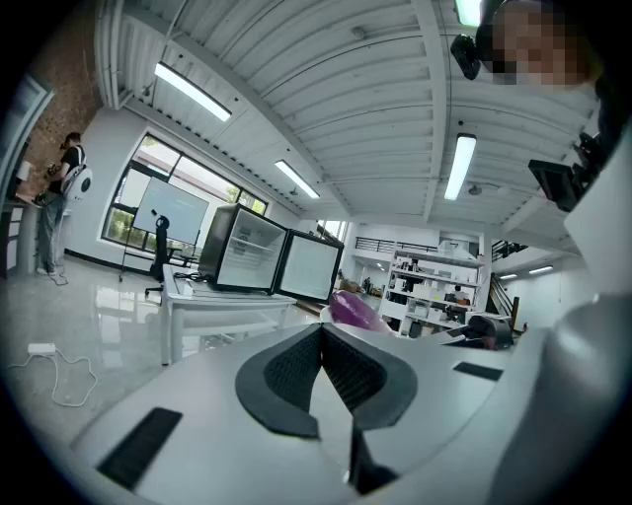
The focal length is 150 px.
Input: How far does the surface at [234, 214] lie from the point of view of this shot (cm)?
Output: 73.9cm
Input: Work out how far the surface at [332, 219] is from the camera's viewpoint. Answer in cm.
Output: 441.6cm
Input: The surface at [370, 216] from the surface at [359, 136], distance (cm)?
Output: 246.8cm
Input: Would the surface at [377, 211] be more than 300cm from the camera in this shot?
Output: yes
